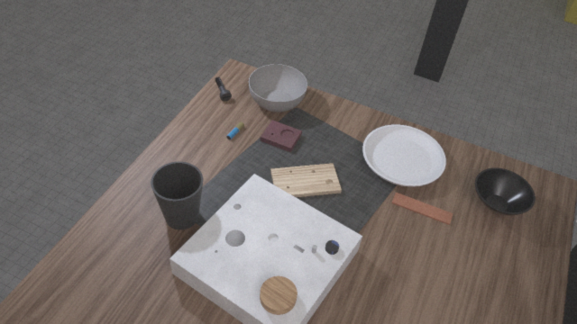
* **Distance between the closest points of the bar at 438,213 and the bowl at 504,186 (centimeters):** 4.9
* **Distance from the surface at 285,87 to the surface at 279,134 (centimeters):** 13.8
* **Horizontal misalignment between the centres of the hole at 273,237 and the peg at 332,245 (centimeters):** 8.7
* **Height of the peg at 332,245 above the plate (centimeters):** 0.8
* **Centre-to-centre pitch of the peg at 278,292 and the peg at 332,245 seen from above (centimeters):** 11.1
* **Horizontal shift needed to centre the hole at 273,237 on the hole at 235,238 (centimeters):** 5.5
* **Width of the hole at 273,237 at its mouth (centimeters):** 1.6
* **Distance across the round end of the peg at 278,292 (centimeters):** 5.0
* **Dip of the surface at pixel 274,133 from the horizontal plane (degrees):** 0
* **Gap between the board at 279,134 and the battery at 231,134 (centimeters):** 4.2
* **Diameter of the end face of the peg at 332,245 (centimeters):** 2.0
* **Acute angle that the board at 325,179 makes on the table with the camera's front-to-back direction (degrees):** 75
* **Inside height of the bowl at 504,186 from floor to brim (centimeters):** 3.5
